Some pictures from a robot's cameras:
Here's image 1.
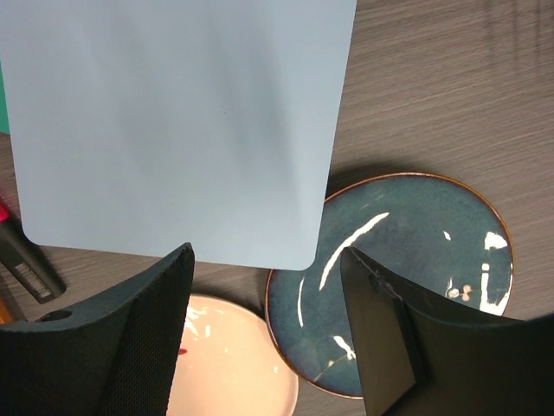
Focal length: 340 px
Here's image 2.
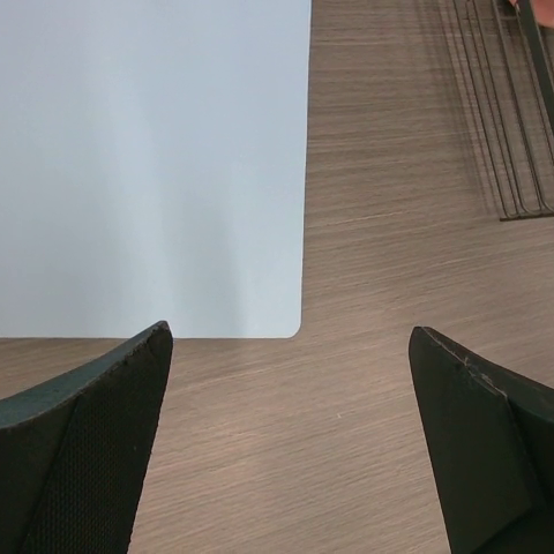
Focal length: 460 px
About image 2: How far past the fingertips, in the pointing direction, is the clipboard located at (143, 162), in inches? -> 7.5 inches
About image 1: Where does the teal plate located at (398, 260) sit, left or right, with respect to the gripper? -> right
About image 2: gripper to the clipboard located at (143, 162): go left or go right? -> left
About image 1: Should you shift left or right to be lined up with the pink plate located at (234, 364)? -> left
